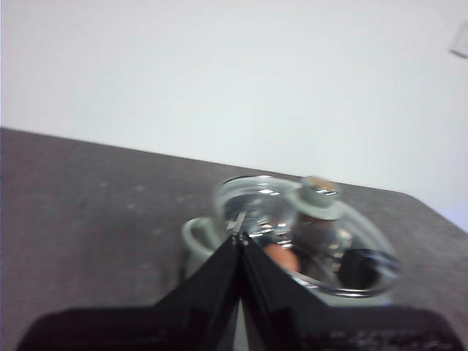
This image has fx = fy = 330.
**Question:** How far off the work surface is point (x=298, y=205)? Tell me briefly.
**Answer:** Measured up from the work surface, point (x=298, y=205) is at 16.6 centimetres.

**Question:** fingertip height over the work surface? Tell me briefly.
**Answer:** To bring its tips level with the work surface, the hand must descend 24.5 centimetres.

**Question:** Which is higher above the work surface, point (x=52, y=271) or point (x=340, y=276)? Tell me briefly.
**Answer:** The one that's higher is point (x=340, y=276).

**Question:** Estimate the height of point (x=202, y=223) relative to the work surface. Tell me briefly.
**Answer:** Point (x=202, y=223) is 11.7 centimetres above the work surface.

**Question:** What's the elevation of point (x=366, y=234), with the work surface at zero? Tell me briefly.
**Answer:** Relative to the work surface, the height of point (x=366, y=234) is 12.6 centimetres.

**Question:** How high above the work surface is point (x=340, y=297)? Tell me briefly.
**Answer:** Relative to the work surface, the height of point (x=340, y=297) is 13.2 centimetres.

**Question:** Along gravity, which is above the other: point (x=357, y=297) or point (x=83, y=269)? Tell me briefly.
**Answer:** The one that's higher is point (x=357, y=297).

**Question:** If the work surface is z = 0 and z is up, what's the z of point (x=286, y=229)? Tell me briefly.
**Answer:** Measured up from the work surface, point (x=286, y=229) is at 9.2 centimetres.

